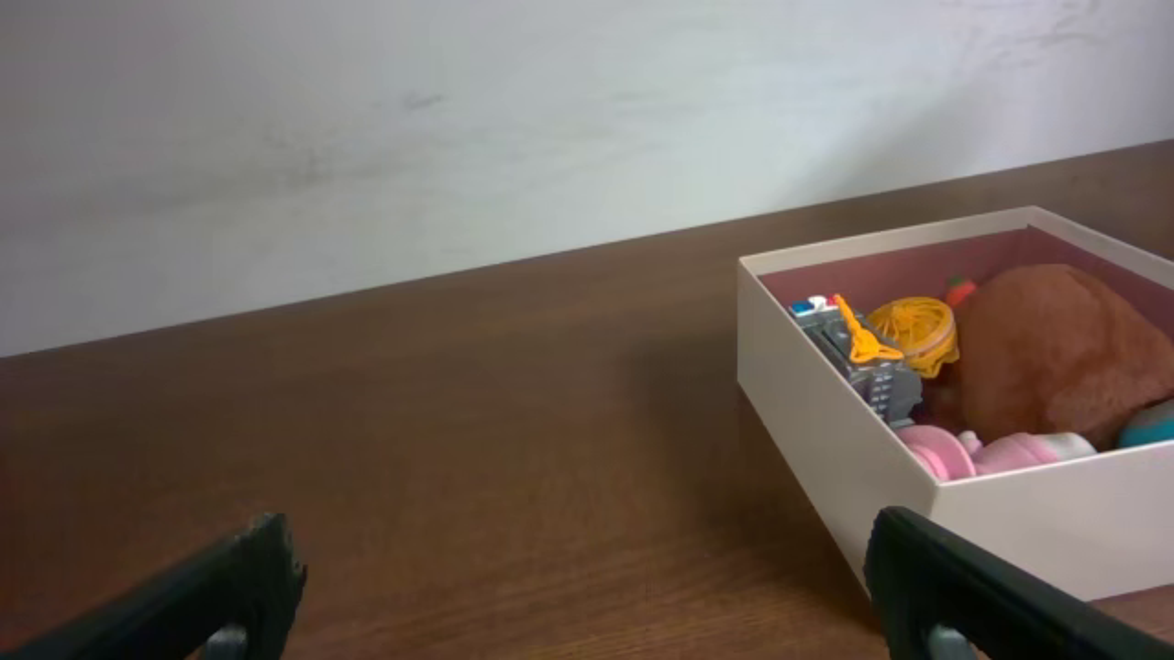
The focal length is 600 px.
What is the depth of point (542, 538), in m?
0.31
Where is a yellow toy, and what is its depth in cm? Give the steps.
Position in the image: (914, 319)
Edge pixels: (897, 301), (953, 362)
Size in the image = √((953 - 897)² + (362 - 301)²) = 83 px
True size ≈ 4.4 cm
Depth = focal length · true size / size in the image = 600 · 4.4 / 83 = 31.8 cm
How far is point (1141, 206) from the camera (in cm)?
54.8
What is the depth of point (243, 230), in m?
0.57
